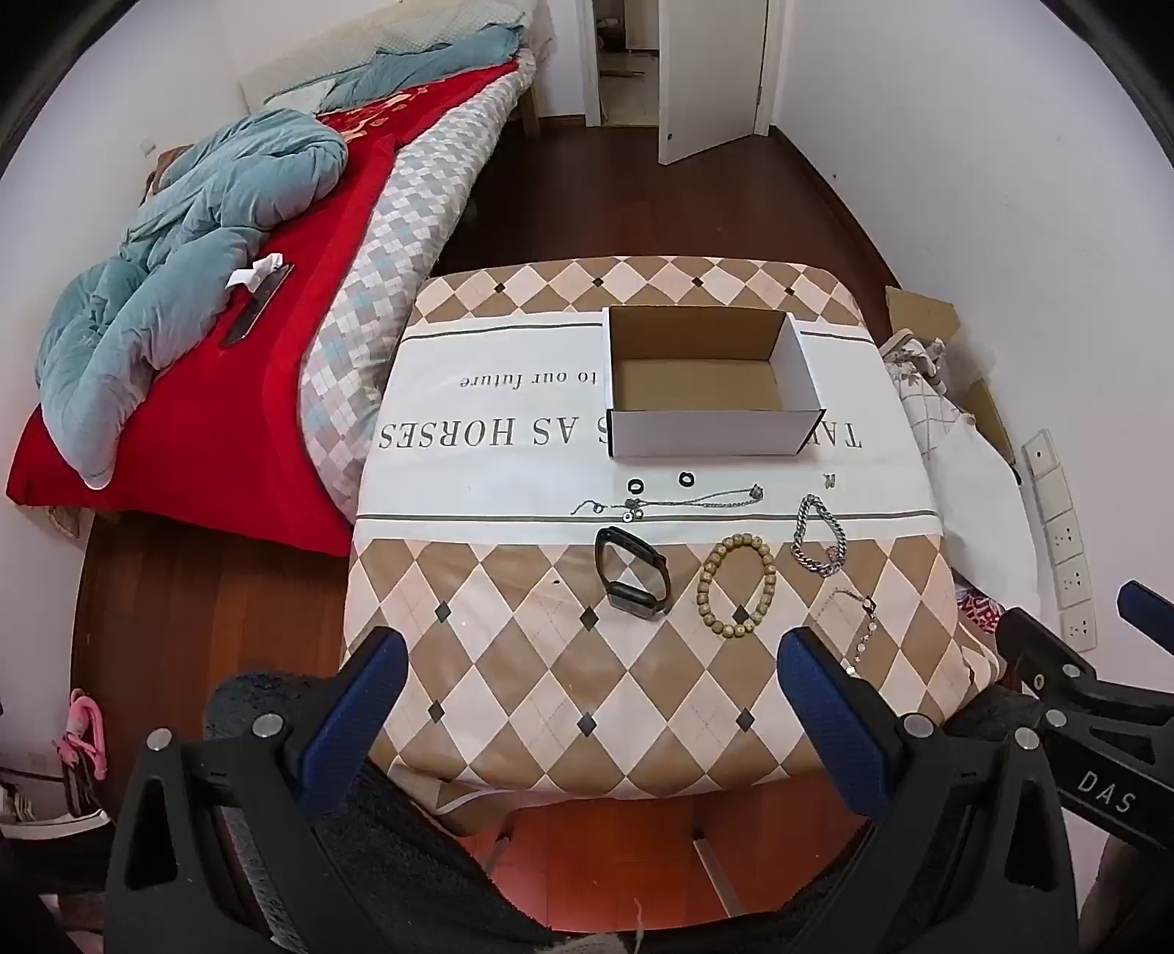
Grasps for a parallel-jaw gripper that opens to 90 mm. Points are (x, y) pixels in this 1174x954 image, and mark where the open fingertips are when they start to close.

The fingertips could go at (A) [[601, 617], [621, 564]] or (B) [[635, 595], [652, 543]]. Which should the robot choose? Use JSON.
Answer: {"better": "A", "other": "finger_hits_object"}

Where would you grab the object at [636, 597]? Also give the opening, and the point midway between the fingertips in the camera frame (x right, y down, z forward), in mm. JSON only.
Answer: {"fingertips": [[616, 616], [634, 580]], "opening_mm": 32, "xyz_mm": [27, 78, 342]}

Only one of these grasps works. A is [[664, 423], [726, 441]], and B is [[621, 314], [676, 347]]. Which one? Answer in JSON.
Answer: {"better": "B", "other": "finger_hits_object"}

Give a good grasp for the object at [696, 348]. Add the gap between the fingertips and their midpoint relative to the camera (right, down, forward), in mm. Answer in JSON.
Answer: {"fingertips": [[694, 460], [696, 407]], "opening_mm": 53, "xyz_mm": [86, -54, 362]}

